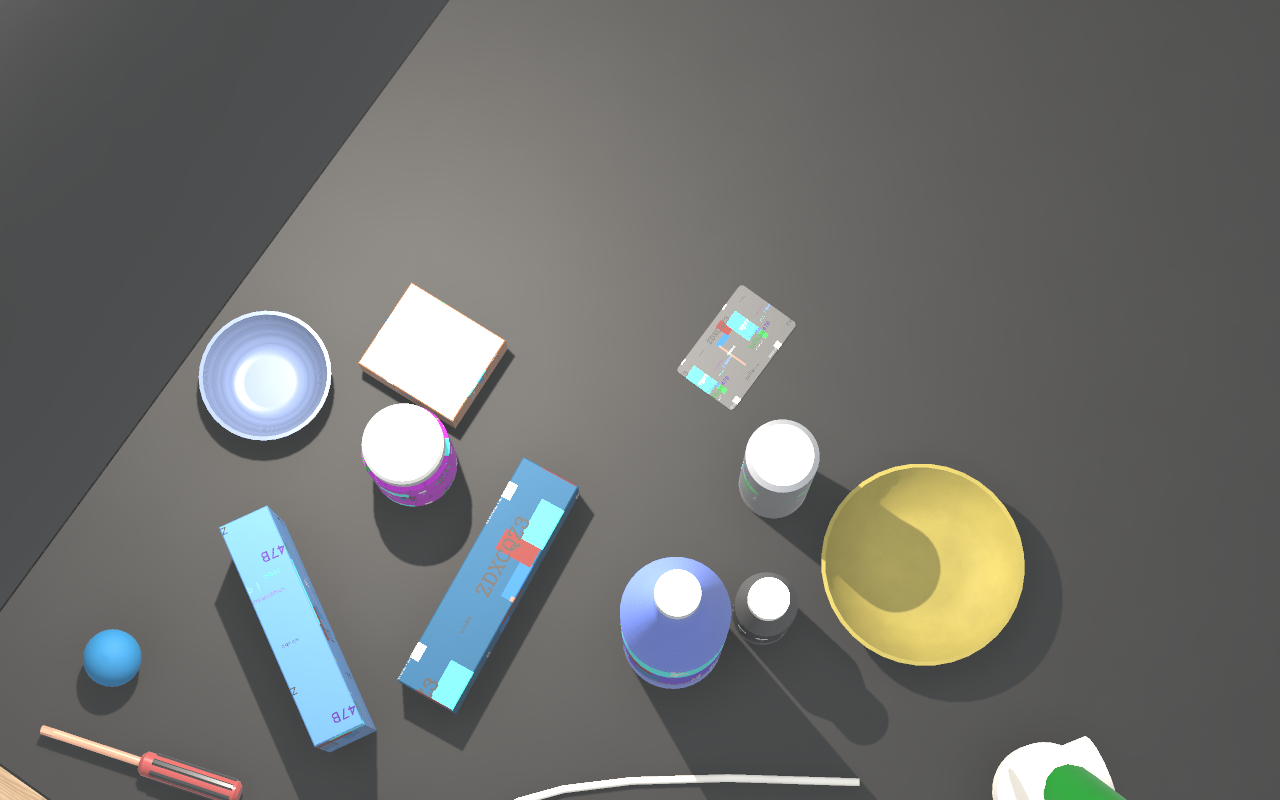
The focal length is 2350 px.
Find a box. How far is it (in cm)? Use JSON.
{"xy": [297, 629], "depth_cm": 170.0}
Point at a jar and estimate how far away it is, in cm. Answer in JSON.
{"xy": [409, 454], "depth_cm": 171.3}
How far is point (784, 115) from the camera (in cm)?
186.4
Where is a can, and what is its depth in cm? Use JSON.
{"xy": [778, 468], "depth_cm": 167.2}
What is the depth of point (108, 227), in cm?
194.9
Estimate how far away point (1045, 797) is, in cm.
162.8
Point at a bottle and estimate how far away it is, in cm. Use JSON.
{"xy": [764, 608], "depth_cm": 167.5}
